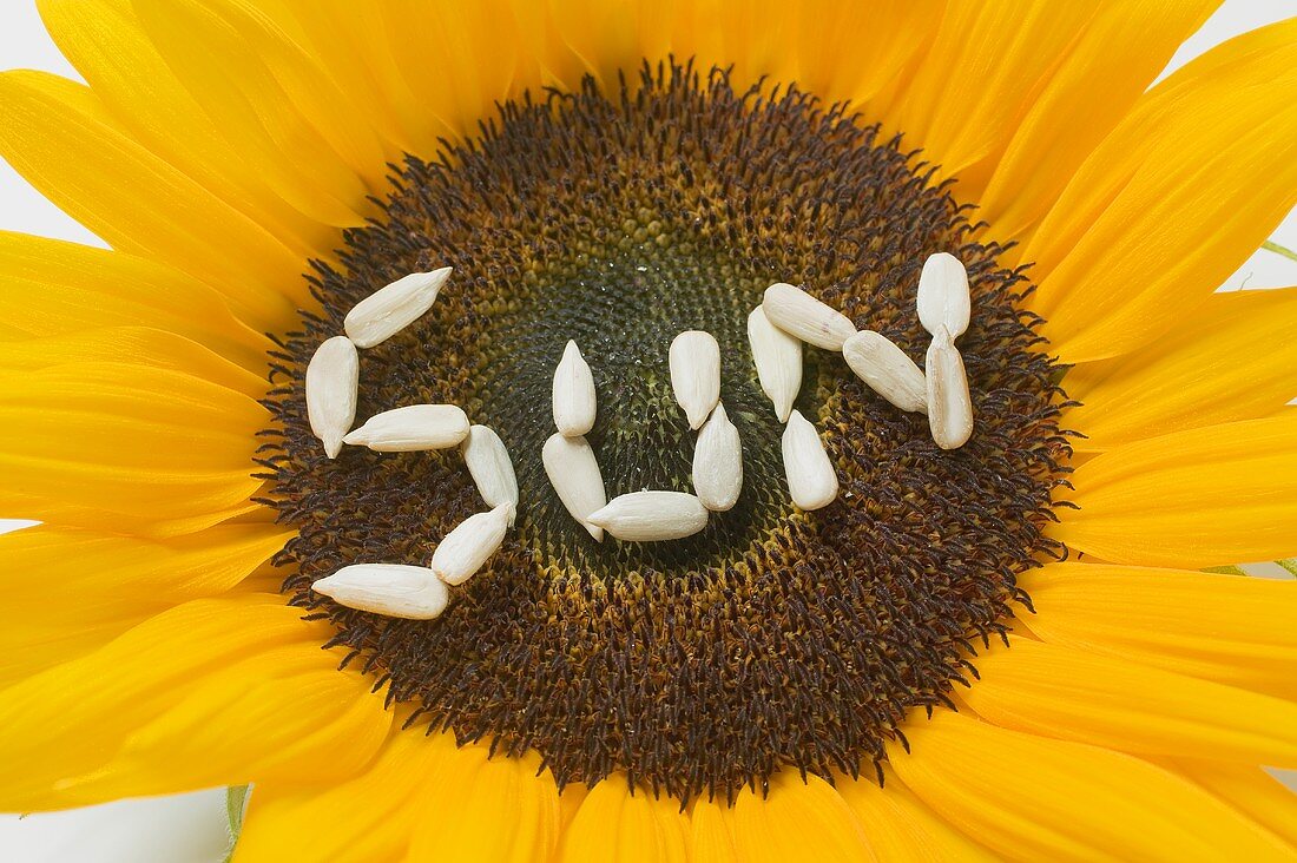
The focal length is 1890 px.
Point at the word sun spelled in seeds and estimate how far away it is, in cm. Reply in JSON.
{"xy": [581, 414], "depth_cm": 16.8}
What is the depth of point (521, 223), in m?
0.18
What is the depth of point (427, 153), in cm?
18.6
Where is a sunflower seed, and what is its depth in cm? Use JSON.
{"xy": [387, 590], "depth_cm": 16.5}
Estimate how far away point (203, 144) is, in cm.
17.7
